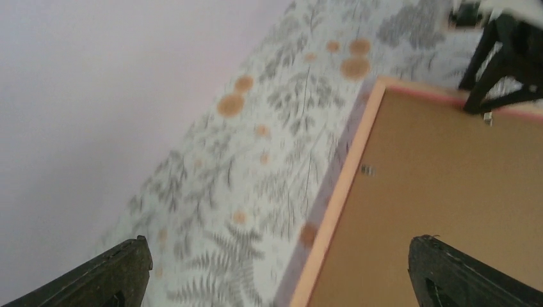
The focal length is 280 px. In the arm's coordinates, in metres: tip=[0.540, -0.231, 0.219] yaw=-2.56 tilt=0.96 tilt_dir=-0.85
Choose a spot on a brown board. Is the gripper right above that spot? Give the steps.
Brown board: pixel (453, 188)
Spot straight below the gripper: (318, 288)
Offset right in the image: about 0.141 m
Offset up in the image: about 0.087 m
Image right, in the arm's axes = (cos(yaw), sin(yaw)) = (cos(-2.56), sin(-2.56)) = (-0.836, -0.549)
Image up, in the arm's axes = (-sin(yaw), cos(yaw)) = (0.549, -0.836)
Move = offset right * image right + offset up * image up = 0.141 * (-0.836, -0.549) + 0.087 * (0.549, -0.836) = (-0.070, -0.150) m
Target = tip + move = (0.540, -0.231) + (-0.070, -0.150) = (0.470, -0.381) m
Distance to move = sqrt((-0.070)^2 + (-0.150)^2) = 0.166 m
Lined up (within 0.02 m)? 0.166 >= 0.02, so no
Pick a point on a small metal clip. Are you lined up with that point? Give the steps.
Small metal clip: pixel (366, 169)
Spot straight below the gripper: (318, 288)
Offset right in the image: about 0.061 m
Offset up in the image: about 0.117 m
Image right, in the arm's axes = (cos(yaw), sin(yaw)) = (cos(-2.56), sin(-2.56)) = (-0.836, -0.549)
Image up, in the arm's axes = (-sin(yaw), cos(yaw)) = (0.549, -0.836)
Move = offset right * image right + offset up * image up = 0.061 * (-0.836, -0.549) + 0.117 * (0.549, -0.836) = (0.013, -0.131) m
Target = tip + move = (0.540, -0.231) + (0.013, -0.131) = (0.553, -0.362) m
Distance to move = sqrt(0.013^2 + (-0.131)^2) = 0.132 m
Lined up (within 0.02 m)? 0.132 >= 0.02, so no
